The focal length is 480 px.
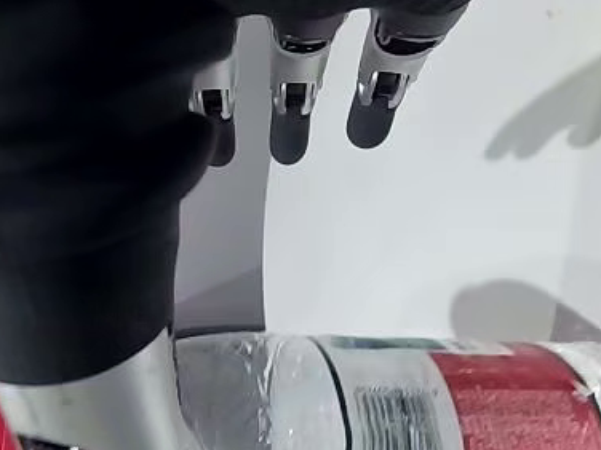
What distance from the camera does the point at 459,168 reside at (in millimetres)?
231

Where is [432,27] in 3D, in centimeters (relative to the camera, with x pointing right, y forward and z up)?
(2.6, 10.6, 4.1)

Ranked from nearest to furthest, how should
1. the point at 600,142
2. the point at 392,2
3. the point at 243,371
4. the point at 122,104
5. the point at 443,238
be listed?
1. the point at 122,104
2. the point at 392,2
3. the point at 243,371
4. the point at 600,142
5. the point at 443,238

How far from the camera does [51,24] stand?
39mm

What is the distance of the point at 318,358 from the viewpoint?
0.127 metres

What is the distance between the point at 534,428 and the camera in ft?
0.465

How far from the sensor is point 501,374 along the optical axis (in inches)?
5.84

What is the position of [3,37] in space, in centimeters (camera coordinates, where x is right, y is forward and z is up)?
(-2.5, 3.8, 1.6)

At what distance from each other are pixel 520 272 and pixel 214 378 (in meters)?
0.130

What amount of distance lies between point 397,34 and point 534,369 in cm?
10.6

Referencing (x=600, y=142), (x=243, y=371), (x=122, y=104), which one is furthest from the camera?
(x=600, y=142)

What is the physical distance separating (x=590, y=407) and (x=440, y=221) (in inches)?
4.23

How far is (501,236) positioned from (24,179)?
0.632 feet

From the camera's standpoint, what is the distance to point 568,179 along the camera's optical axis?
181 mm

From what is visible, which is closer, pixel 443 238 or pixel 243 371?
pixel 243 371

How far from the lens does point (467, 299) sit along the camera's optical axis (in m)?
0.220

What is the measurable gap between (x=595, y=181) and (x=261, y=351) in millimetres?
123

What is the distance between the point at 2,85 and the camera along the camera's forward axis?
39 mm

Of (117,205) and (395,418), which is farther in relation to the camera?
(395,418)

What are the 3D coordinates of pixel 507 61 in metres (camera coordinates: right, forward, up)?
(0.081, 0.211, 0.065)

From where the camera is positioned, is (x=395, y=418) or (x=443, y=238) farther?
(x=443, y=238)

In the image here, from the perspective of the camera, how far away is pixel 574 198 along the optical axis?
0.178 metres

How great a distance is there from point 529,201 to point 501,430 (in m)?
0.090
